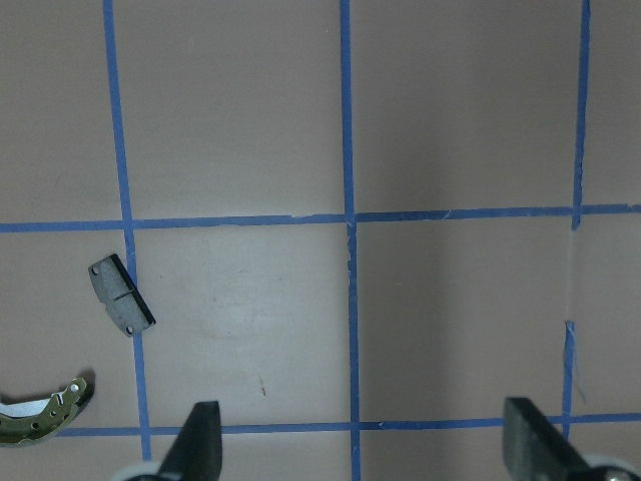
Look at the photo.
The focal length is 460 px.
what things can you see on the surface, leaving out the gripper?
a dark grey block-like piece, a curved olive-green tool with a silver metal part, blue tape lines
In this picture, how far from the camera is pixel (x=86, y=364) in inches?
20.6
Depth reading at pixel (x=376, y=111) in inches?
19.1
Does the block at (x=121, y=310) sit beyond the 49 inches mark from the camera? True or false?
False
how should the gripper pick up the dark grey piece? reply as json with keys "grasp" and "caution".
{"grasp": "close the fingers across its narrow width, near the middle", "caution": "it lies partly over a tape line, so lift straight up rather than dragging it"}
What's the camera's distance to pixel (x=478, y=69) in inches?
18.8
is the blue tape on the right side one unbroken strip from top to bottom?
no, there's a gap in it where a piece of tape is missing.
